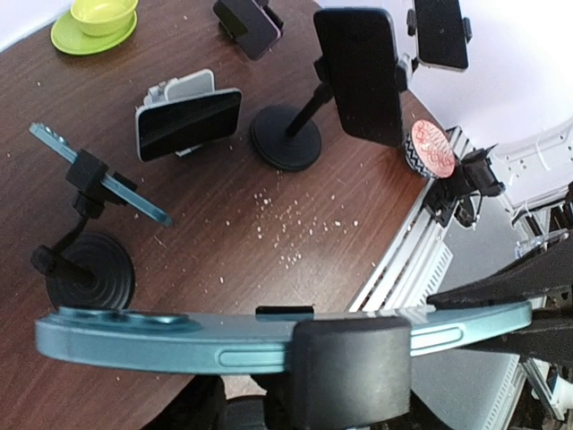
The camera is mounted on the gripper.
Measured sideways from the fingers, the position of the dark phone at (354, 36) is 1.8 in right.
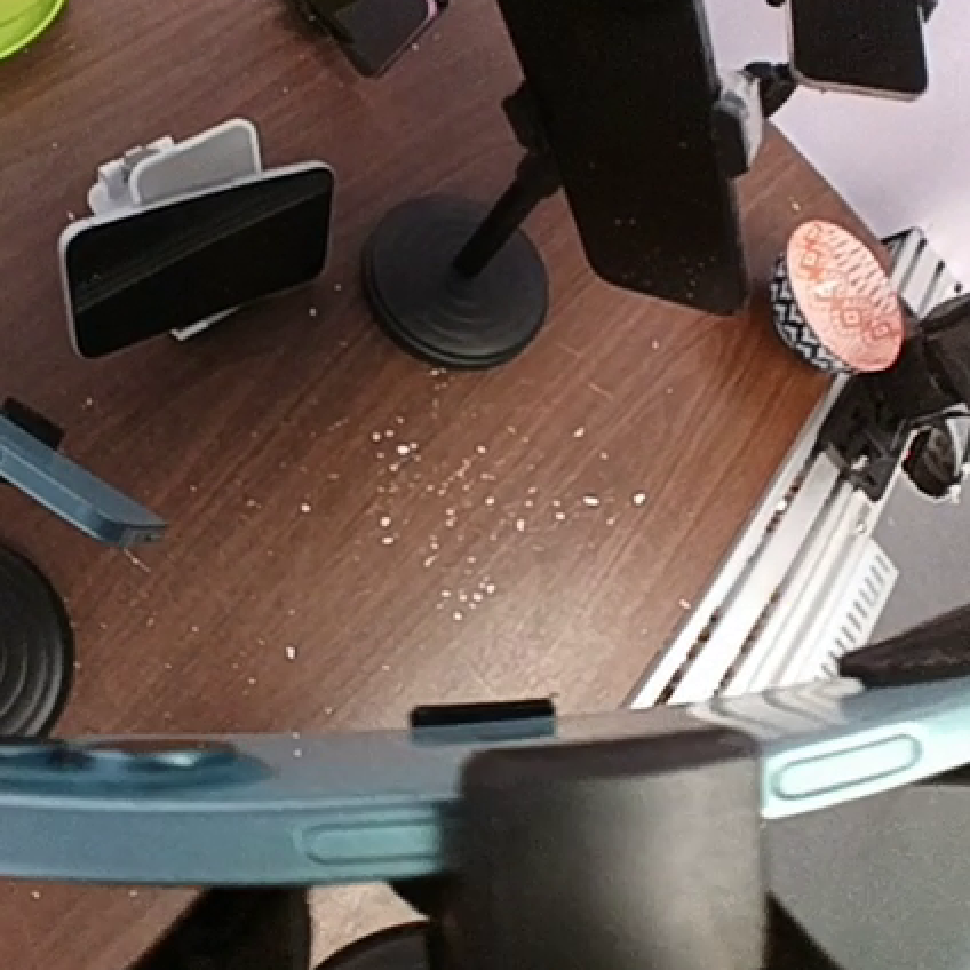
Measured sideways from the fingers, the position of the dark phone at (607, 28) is 1.4 in right.
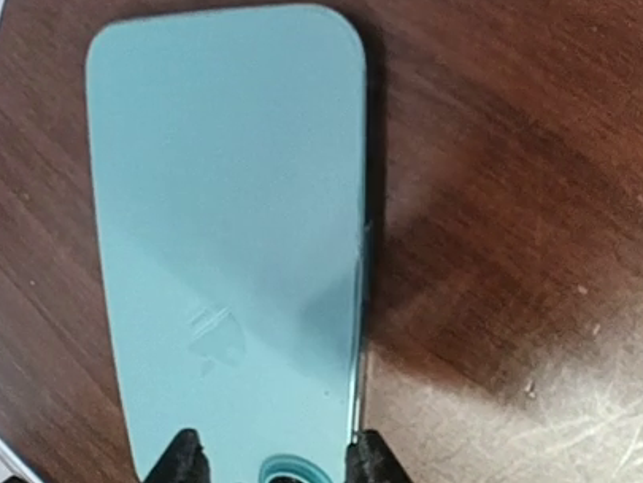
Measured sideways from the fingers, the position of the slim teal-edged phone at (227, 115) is 0.4 in left.
